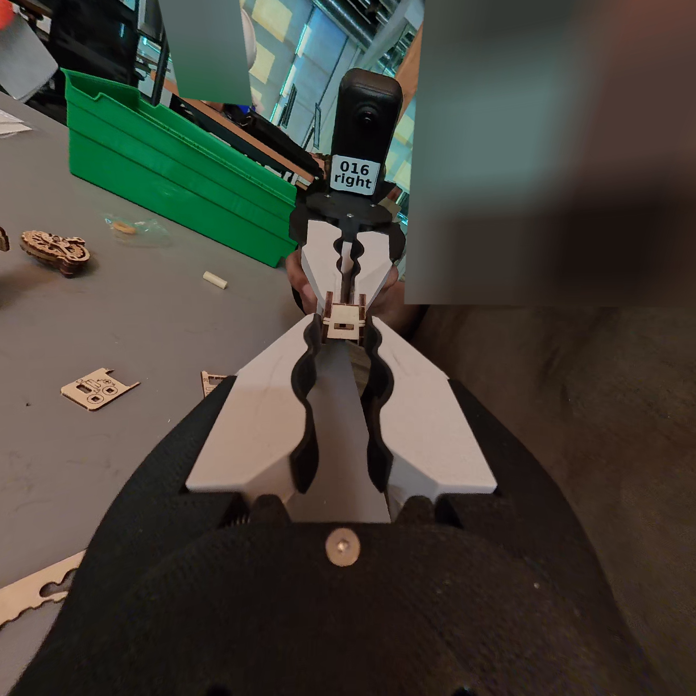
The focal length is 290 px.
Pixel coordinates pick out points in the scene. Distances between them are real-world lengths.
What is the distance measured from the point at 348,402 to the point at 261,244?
289 millimetres

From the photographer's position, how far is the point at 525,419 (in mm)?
209

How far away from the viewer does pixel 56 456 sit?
0.461 feet

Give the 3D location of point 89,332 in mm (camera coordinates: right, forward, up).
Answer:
(-179, 202, 11)

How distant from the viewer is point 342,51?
489.1 cm

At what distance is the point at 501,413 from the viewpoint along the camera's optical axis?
0.738 feet

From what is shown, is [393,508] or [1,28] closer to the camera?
[393,508]

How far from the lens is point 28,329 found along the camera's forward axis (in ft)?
0.59

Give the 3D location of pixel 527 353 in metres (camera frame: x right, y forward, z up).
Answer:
(0.139, 0.226, -0.005)

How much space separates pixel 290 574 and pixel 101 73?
138.79 inches

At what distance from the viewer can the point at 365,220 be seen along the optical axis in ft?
0.75

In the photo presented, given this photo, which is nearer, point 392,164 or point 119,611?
point 119,611

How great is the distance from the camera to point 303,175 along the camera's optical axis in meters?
1.48

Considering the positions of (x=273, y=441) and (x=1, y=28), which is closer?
(x=273, y=441)

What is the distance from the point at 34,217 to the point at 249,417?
34.0 centimetres

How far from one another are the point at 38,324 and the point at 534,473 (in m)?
0.27

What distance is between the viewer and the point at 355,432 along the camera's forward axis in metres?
0.27

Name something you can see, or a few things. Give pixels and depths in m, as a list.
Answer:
- white dowel (214, 280): 0.333 m
- wooden motorcycle model (54, 248): 0.223 m
- flat wooden card (98, 388): 0.173 m
- small box-like wooden assembly (342, 320): 0.139 m
- green bin (181, 169): 0.366 m
